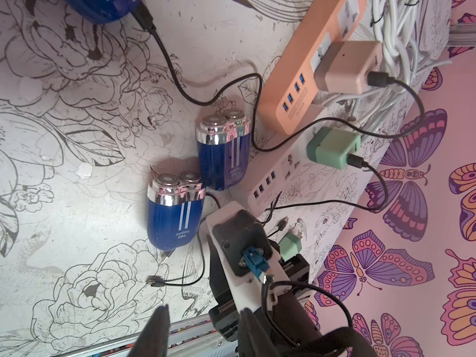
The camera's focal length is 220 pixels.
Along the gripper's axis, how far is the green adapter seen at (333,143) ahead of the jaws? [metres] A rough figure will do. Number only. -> 0.21
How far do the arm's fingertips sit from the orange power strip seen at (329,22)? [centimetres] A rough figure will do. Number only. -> 28
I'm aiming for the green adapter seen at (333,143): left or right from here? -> right
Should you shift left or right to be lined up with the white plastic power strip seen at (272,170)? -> right
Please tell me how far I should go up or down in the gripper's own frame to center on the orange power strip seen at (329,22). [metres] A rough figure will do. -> 0.13 up
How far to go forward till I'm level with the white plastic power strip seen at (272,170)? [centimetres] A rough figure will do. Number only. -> 19
